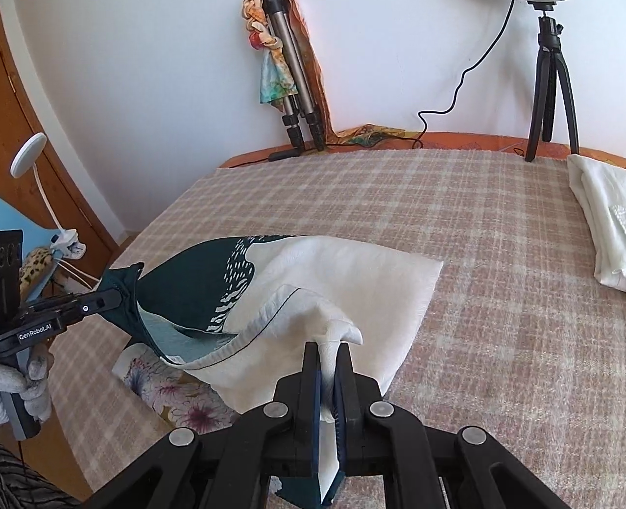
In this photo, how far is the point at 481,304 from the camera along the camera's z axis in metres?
0.200

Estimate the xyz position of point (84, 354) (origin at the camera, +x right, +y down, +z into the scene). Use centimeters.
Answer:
(-31.9, 13.2, 31.5)

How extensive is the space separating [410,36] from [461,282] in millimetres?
383

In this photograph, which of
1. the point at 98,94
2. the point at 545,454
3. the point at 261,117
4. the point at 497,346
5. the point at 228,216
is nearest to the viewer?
the point at 545,454

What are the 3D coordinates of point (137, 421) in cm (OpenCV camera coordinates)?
(-16.3, 14.9, 21.2)

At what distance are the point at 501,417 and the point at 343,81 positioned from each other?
0.521 meters

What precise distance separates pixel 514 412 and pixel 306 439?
14.6cm

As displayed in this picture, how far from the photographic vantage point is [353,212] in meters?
0.335

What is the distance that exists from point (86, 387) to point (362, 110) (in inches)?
23.35

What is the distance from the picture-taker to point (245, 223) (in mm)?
395

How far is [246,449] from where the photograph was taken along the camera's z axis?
59 millimetres

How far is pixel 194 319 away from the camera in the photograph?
246mm

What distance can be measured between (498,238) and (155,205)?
3.872 feet

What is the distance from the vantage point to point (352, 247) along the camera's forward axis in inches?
10.15

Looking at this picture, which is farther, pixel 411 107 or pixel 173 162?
pixel 173 162

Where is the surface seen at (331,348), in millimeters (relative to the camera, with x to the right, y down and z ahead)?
(7, 35, 109)

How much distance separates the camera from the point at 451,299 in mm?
213

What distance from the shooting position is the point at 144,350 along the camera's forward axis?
0.839 ft

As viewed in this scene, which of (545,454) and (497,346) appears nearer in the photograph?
(545,454)

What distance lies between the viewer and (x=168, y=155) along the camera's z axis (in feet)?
2.702

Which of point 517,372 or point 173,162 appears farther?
point 173,162

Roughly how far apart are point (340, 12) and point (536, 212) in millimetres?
411

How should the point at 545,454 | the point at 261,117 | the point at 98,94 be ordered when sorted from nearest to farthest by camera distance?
the point at 545,454 < the point at 261,117 < the point at 98,94
